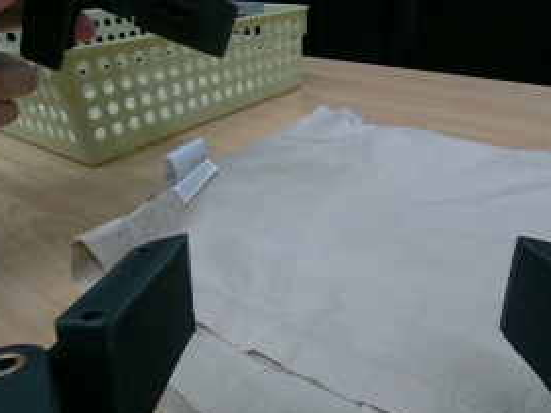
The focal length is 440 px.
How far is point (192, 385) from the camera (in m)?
0.136
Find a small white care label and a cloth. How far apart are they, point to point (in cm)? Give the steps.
Small white care label: pixel (196, 167), depth ≈ 21.8 cm
Cloth: pixel (356, 377), depth ≈ 13.4 cm
Offset across the image ≈ 10.4 cm
Depth offset = 21.8 - 13.4 = 8.4 cm
Straight-line distance = √(offset across the image² + depth offset²) = √(10.4² + 8.4²) = 13.4 cm
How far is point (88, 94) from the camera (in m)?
0.305
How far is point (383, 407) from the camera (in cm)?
12.4
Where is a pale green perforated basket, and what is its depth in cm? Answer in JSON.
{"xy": [135, 88], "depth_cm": 33.1}
